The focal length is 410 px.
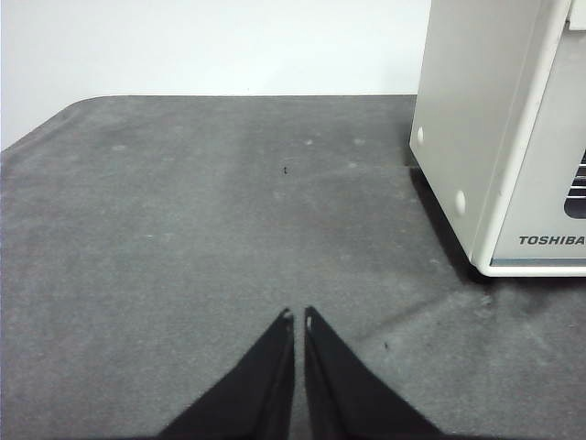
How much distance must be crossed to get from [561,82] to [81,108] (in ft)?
2.163

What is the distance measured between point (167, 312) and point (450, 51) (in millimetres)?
280

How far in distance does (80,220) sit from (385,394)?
37.7 centimetres

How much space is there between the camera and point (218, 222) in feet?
1.241

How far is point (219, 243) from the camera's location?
1.151 ft

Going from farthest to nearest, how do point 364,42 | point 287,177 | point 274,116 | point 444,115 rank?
point 364,42 → point 274,116 → point 287,177 → point 444,115

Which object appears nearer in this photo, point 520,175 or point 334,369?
point 334,369

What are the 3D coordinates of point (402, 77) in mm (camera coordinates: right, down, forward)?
(168, -235, 685)

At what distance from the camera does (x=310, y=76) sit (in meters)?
0.685

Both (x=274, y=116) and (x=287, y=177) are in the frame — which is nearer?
(x=287, y=177)

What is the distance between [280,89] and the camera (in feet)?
2.290

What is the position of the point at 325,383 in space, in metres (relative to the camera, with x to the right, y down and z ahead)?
(0.005, 0.031, 0.080)

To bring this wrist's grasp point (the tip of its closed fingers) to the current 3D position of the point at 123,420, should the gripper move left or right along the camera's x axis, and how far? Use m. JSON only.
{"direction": "left", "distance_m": 0.094}

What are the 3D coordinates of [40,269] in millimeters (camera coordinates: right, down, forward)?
(-201, 38, 324)

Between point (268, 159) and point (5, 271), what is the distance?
0.904 feet

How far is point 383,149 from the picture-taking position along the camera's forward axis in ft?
1.671

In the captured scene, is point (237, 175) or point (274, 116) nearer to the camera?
point (237, 175)

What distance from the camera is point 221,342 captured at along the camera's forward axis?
10.35 inches

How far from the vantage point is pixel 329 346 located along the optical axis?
0.313ft

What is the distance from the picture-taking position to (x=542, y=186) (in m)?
0.236

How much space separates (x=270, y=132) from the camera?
561mm

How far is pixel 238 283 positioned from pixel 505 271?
0.602ft

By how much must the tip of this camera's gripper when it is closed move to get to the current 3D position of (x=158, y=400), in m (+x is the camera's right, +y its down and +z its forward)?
(-0.079, 0.069, 0.107)

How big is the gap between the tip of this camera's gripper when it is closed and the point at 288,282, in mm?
187

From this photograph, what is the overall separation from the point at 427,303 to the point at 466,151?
0.354ft

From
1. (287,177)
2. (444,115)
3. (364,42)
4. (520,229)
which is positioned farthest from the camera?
(364,42)

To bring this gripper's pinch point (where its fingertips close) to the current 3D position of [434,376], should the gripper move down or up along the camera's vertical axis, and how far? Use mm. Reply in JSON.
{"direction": "down", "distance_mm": 60}
